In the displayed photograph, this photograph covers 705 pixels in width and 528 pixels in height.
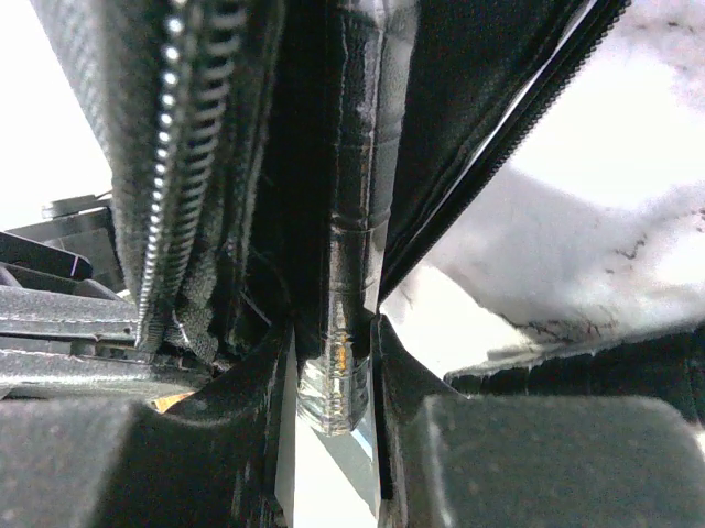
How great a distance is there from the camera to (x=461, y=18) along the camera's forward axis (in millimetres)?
106

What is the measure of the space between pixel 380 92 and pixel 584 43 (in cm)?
5.5

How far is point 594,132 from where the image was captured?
109mm

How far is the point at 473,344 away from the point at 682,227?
0.087 m

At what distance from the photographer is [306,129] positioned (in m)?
0.095

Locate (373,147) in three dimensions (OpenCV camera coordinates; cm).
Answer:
(0.4, -2.7, 9.7)

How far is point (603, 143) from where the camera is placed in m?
0.108

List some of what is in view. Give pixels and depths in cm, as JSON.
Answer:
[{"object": "racket handle", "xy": [350, 220], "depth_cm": 10.9}]

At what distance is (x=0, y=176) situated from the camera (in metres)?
0.560

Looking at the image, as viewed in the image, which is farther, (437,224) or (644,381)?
(437,224)

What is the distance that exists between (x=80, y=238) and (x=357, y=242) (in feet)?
1.073

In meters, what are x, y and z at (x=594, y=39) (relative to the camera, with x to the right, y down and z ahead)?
(0.056, -0.054, 0.101)

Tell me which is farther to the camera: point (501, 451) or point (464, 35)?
point (464, 35)

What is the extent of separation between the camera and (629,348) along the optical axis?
0.114 metres

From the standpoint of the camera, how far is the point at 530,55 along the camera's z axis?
0.352 ft

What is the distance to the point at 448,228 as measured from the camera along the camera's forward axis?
14.7cm

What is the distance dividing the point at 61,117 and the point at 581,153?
0.660 m

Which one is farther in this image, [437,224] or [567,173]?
[437,224]
